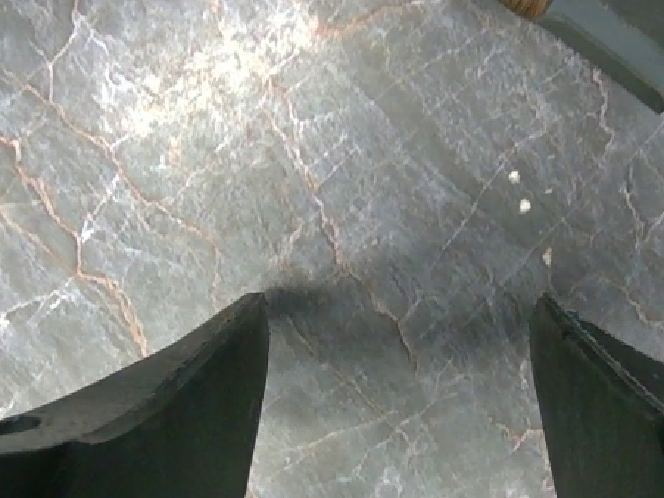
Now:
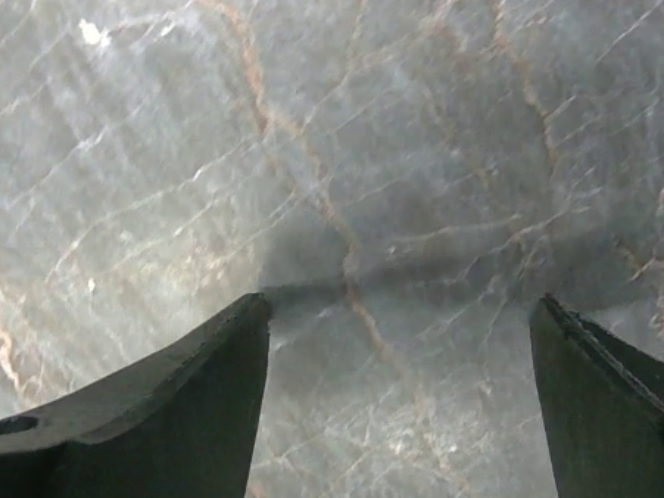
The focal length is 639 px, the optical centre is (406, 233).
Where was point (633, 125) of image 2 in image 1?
[479, 315]
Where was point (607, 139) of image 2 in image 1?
[458, 330]
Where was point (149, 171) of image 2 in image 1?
hidden
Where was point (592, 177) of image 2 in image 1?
[453, 365]
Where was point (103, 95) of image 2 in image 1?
[9, 367]
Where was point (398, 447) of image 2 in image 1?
out of view
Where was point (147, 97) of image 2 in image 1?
[47, 363]
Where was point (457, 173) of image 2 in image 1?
[330, 382]
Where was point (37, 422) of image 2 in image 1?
on the gripper
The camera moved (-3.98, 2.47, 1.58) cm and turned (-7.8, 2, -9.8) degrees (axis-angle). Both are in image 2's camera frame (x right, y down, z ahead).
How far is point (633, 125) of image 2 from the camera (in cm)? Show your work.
Same point in image 1: (479, 315)
Lens distortion: small
With the camera's turn undone = (479, 315) rotated by (7.8, -2, 9.8) degrees = (449, 237)
Disparity in x = 449 - 633 = -184 px
Pixels from centre = 449 - 406 = 43 px
Depth = (focal length * move right - pixels from centre * move ahead) / disparity = (639 * (-3.98) - 43 * 1.58) / (-184) = (-2543.22 - 67.94) / (-184) = -2611.16 / (-184) = 14.2 cm
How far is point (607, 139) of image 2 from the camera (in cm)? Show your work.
Same point in image 1: (458, 330)
Lens distortion: small
With the camera's turn undone = (458, 330) rotated by (7.8, -2, 9.8) degrees = (426, 248)
Disparity in x = 426 - 607 = -181 px
Pixels from centre = 426 - 406 = 20 px
Depth = (focal length * move right - pixels from centre * move ahead) / disparity = (639 * (-3.98) - 20 * 1.58) / (-181) = (-2543.22 - 31.6) / (-181) = -2574.82 / (-181) = 14.2 cm
